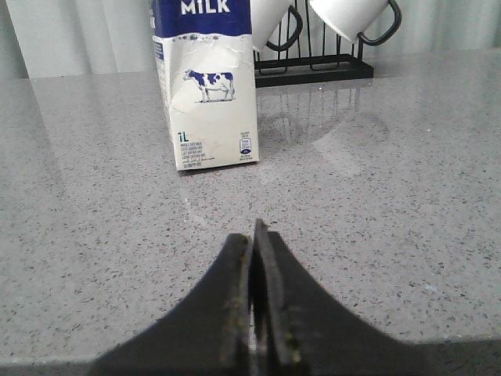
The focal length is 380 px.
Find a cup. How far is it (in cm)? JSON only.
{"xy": [348, 17], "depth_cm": 52.7}
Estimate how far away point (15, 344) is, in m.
0.186
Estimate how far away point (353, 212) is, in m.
0.266
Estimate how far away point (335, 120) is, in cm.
43.6
